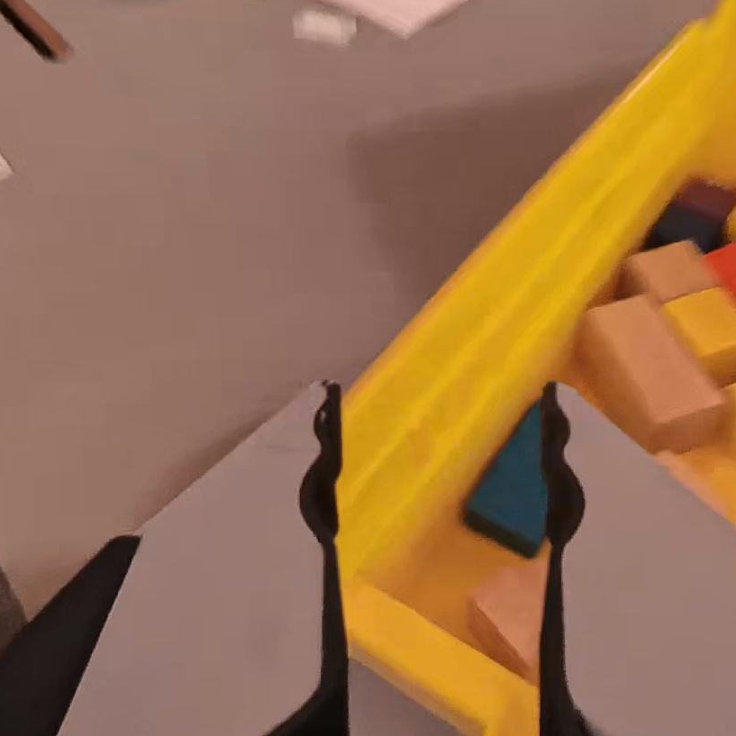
* **range to the spot at pixel x=390, y=141:** 42.7 cm
* **camera proximity the spot at pixel x=504, y=355 vs the spot at pixel x=227, y=128:** the spot at pixel x=504, y=355
* **greater camera distance (the spot at pixel x=293, y=222, the spot at pixel x=306, y=460):** the spot at pixel x=293, y=222
* **the spot at pixel x=204, y=288 range from camera:** 36.2 cm
* **the spot at pixel x=390, y=141–the spot at pixel x=561, y=48 distance:** 14.3 cm
* **estimated depth of the spot at pixel x=561, y=48:** 47.7 cm
